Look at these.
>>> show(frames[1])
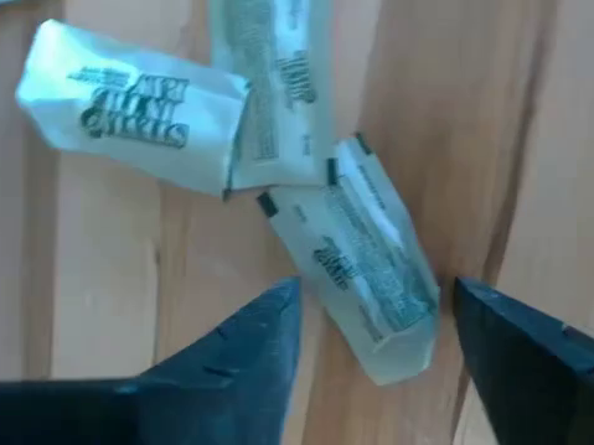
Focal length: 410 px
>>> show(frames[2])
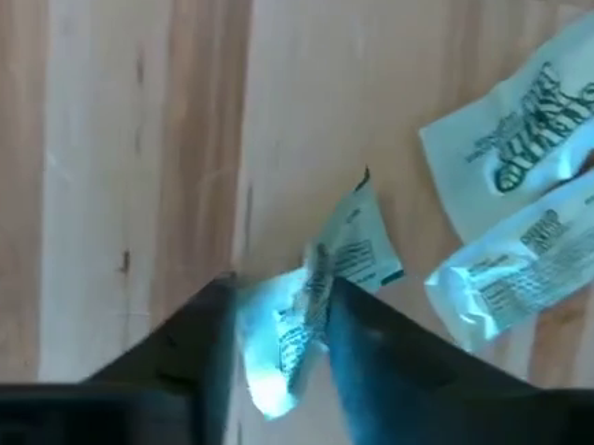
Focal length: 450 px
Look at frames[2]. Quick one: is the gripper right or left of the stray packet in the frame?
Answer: left
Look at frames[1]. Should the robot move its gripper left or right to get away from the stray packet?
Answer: right
